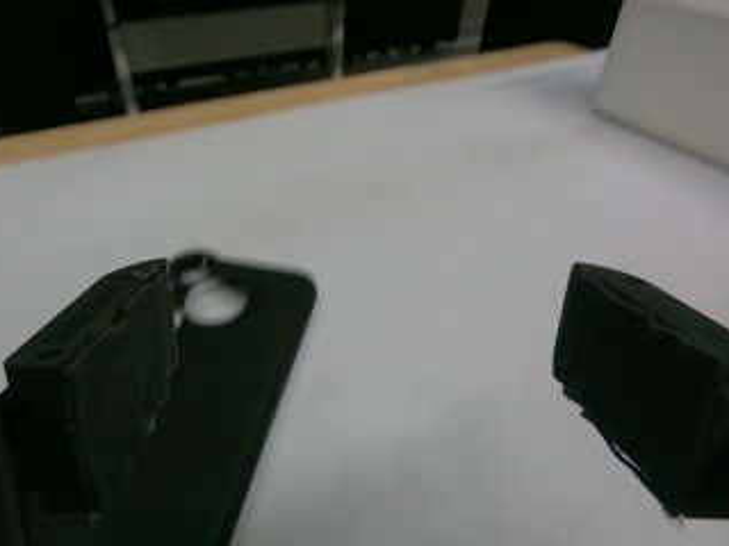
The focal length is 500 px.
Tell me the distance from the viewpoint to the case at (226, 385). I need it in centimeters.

18.9 centimeters

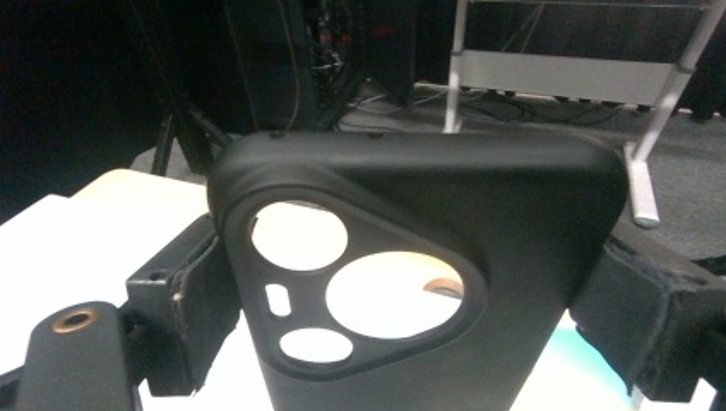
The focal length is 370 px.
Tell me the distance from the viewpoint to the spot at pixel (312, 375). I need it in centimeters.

9.2 centimeters

